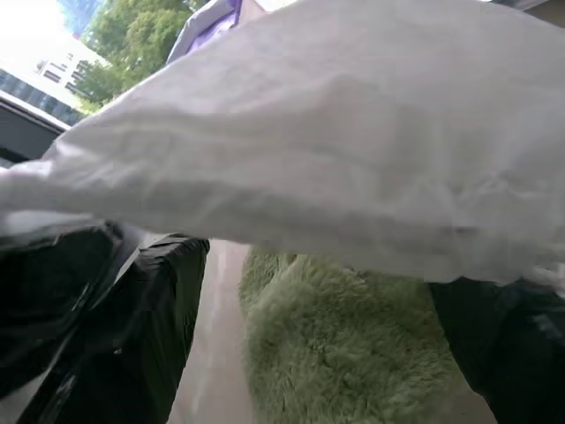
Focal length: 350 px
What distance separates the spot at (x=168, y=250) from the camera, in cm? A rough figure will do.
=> Depth: 7 cm.
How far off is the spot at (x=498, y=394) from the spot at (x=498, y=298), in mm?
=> Approximately 18 mm.
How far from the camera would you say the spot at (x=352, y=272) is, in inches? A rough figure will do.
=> I'd say 3 in.
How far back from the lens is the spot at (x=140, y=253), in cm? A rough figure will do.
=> I'd say 7 cm.
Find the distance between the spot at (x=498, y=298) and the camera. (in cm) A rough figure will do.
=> Approximately 6 cm.
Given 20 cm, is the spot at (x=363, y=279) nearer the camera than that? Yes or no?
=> yes
